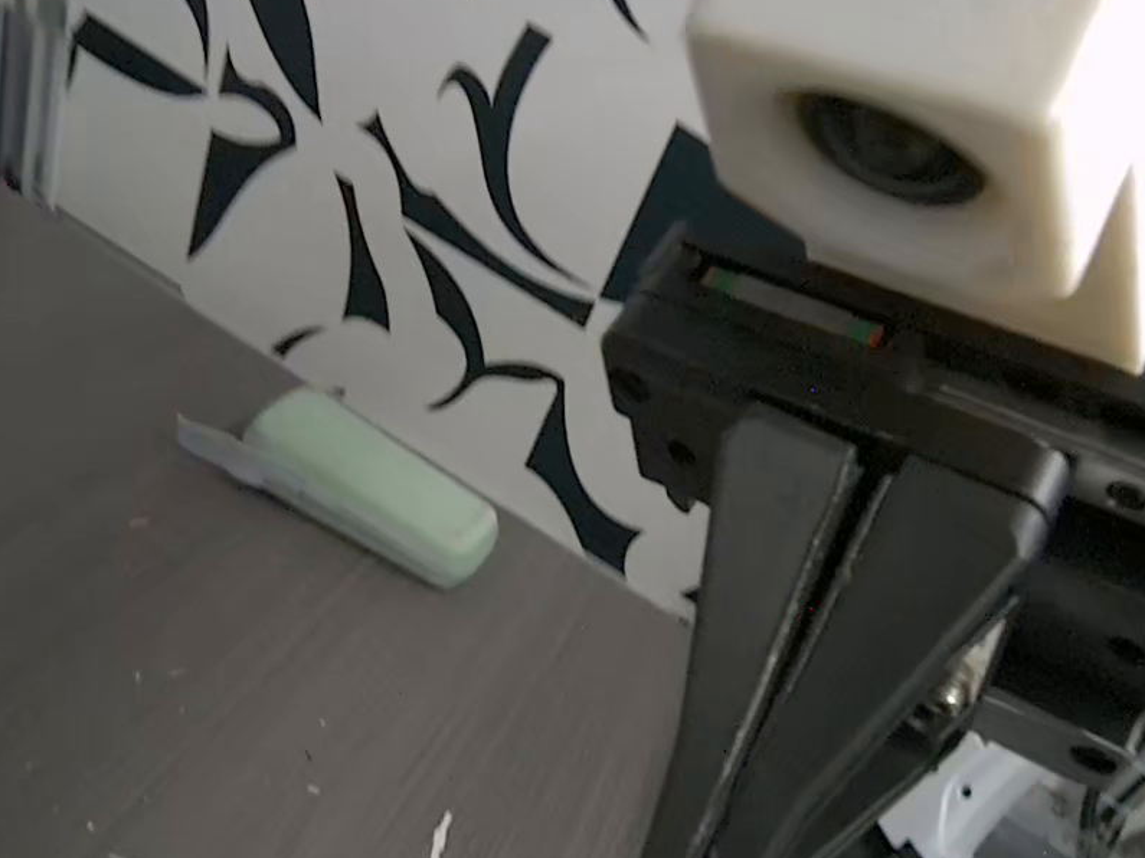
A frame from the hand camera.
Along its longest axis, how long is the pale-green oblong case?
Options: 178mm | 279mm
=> 178mm
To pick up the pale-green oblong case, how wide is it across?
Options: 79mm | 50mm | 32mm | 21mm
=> 79mm
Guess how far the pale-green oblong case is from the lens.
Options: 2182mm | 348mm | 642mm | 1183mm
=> 642mm
